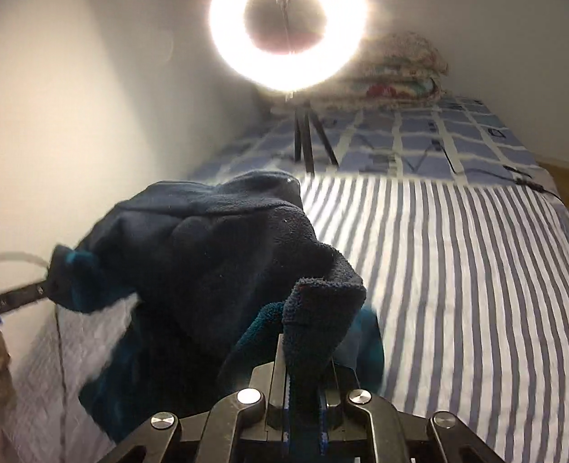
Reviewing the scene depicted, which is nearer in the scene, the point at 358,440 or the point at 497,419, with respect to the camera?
the point at 358,440

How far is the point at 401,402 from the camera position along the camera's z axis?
0.639 feet

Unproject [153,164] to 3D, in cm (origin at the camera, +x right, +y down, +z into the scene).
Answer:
(-38.8, -20.6, 74.7)

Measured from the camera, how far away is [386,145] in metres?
0.650

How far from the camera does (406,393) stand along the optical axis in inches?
7.89

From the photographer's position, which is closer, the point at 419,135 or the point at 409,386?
the point at 409,386

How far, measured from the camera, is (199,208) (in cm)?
20.2

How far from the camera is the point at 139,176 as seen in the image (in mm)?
706

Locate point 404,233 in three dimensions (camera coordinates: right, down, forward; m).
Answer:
(0.166, -0.001, 0.363)

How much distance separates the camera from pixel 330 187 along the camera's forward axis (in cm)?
49.7

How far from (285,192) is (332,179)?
340 millimetres

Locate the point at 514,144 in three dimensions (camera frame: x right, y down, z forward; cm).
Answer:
(65.6, -28.1, 57.7)

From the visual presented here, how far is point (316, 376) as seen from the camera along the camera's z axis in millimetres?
84

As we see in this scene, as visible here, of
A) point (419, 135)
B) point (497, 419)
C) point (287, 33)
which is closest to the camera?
point (497, 419)

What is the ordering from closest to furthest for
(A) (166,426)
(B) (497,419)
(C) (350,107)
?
(A) (166,426), (B) (497,419), (C) (350,107)

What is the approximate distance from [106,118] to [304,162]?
20.95 inches

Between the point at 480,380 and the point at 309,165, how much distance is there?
1.604ft

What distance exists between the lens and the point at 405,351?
0.234 meters

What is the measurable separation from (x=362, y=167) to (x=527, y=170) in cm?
41.3

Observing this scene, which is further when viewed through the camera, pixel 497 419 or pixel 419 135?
pixel 419 135

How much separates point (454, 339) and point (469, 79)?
4.806ft

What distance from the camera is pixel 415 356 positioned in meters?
0.226

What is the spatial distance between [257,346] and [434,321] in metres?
0.208
